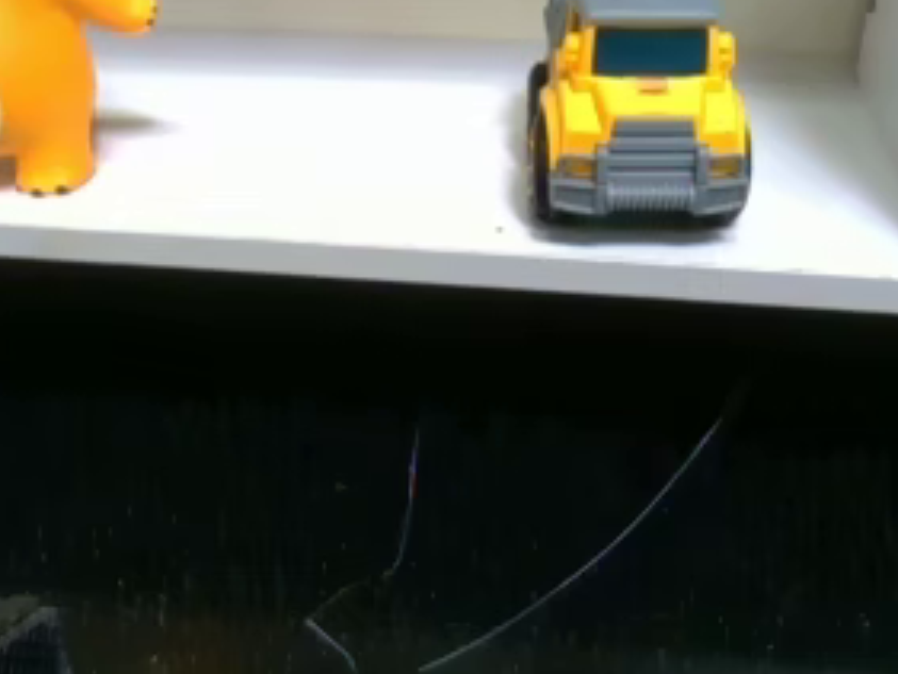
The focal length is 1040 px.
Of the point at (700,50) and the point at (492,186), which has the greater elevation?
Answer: The point at (700,50).
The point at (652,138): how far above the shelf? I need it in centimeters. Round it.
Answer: 3 centimetres.
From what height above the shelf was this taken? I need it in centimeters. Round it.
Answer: 15 centimetres.
